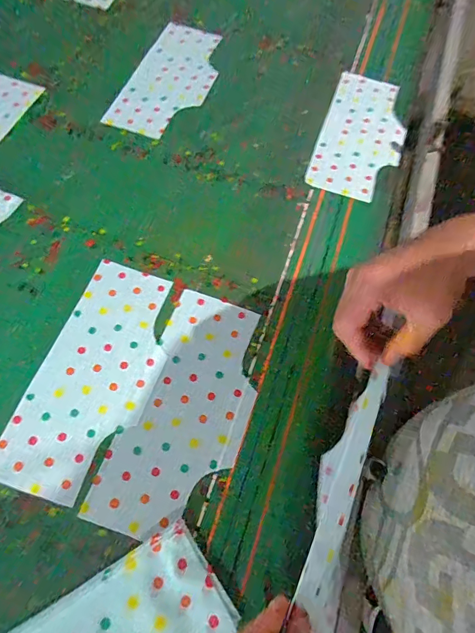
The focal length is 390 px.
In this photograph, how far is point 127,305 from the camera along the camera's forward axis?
514 millimetres

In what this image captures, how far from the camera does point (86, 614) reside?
0.365 meters

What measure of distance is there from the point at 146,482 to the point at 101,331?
19.4 cm

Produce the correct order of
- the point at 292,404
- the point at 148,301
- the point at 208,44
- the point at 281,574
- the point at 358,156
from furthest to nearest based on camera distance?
the point at 208,44, the point at 358,156, the point at 148,301, the point at 292,404, the point at 281,574

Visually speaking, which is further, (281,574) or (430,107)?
(430,107)

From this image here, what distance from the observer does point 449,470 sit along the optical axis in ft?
0.959

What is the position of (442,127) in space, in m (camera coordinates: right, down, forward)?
(0.327, -0.302, 0.623)

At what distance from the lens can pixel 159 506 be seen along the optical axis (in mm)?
415

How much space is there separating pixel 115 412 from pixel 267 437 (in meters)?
0.180

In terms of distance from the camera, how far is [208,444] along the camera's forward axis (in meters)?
0.446

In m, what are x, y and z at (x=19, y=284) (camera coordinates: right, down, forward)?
(-0.297, -0.043, 0.530)

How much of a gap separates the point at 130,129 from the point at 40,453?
521mm

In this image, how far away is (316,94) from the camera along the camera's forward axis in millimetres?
923

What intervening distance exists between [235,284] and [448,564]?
1.236ft

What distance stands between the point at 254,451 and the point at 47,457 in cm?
23.0

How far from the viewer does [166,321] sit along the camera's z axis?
0.506 metres

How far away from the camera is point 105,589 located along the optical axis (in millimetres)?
373

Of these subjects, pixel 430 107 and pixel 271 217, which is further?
pixel 430 107

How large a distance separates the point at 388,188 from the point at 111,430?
553mm

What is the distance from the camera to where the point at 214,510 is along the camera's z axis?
1.374 feet

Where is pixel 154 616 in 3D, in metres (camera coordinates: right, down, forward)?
(-0.078, 0.282, 0.367)

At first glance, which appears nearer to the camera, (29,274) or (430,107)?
(29,274)

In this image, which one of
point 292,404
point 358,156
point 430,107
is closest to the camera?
point 292,404
